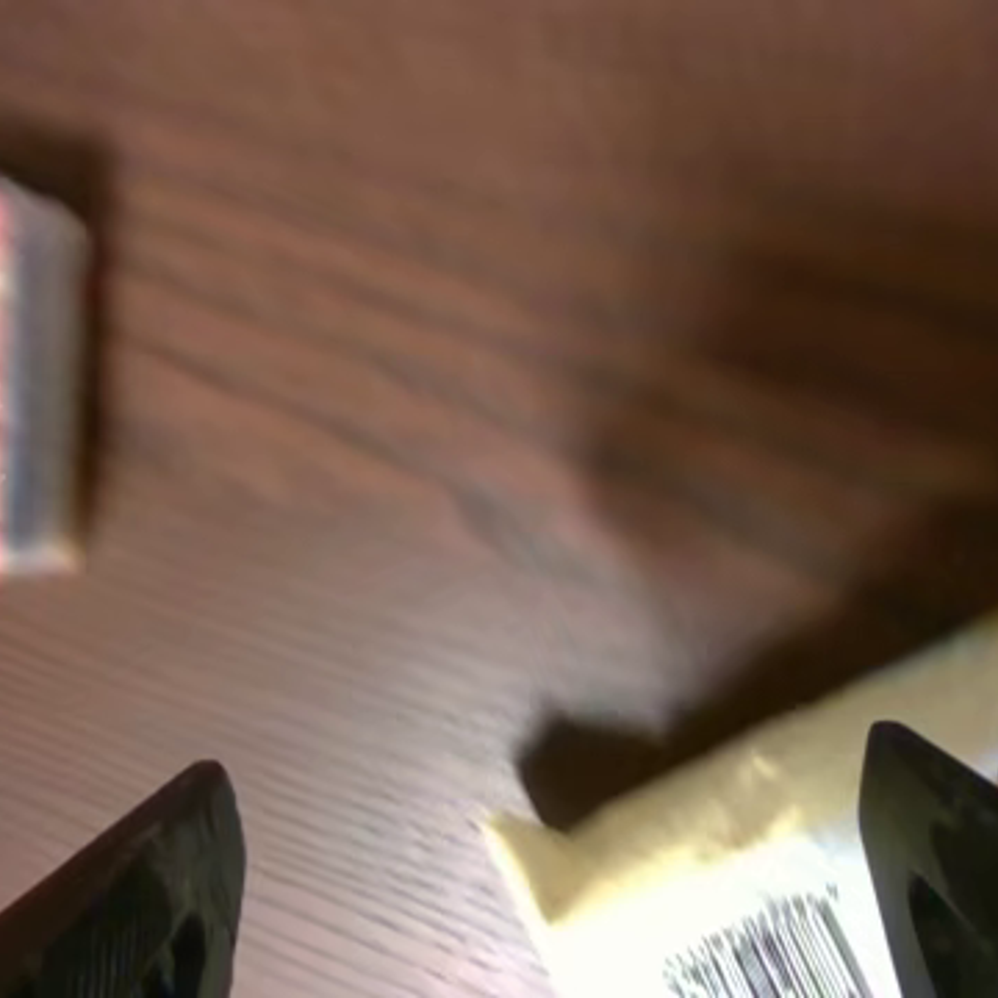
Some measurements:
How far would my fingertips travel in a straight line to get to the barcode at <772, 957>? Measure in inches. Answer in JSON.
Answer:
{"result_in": 2.0}
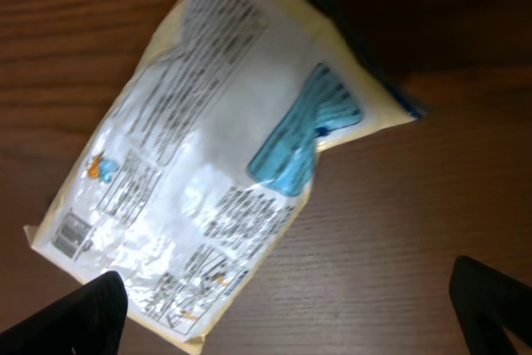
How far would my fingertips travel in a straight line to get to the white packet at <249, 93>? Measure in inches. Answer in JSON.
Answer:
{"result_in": 3.3}
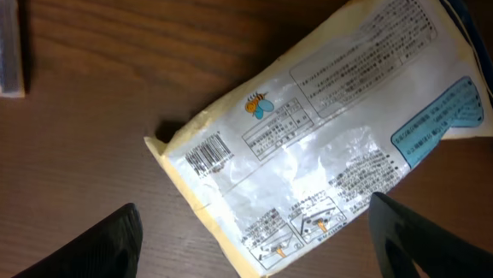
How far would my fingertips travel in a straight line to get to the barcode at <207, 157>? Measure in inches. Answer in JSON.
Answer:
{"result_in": 3.1}
